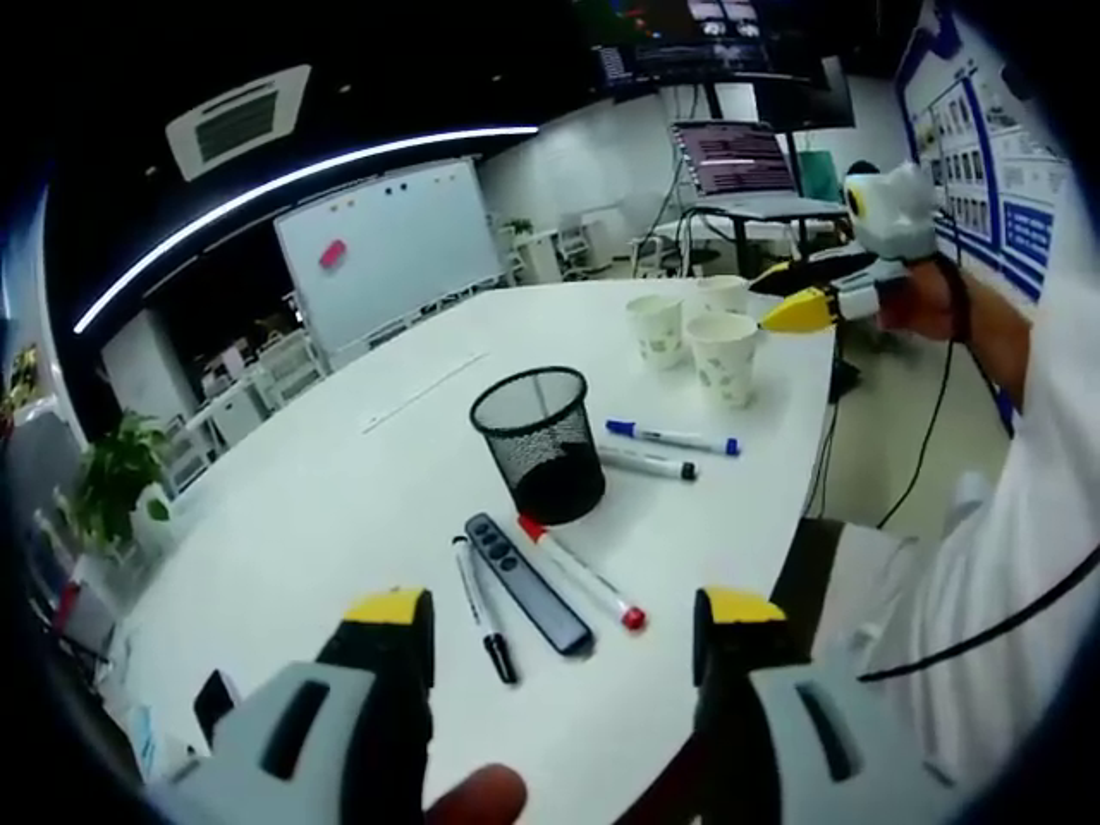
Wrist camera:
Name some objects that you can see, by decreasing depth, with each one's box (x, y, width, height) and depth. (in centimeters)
whiteboard: [275, 160, 227, 201], 112.1 cm
red whiteboard eraser: [320, 239, 27, 29], 103.8 cm
black monitor: [672, 120, 124, 76], 66.4 cm
paper cup: [698, 275, 51, 38], 41.9 cm
paper cup: [626, 296, 60, 74], 40.4 cm
blue marker: [605, 419, 134, 36], 34.7 cm
paper cup: [686, 313, 74, 94], 29.5 cm
black mesh pen holder: [471, 366, 134, 158], 22.7 cm
grey remote control: [464, 514, 129, 141], 20.6 cm
black marker: [452, 536, 67, 148], 19.0 cm
red marker: [517, 514, 129, 117], 18.5 cm

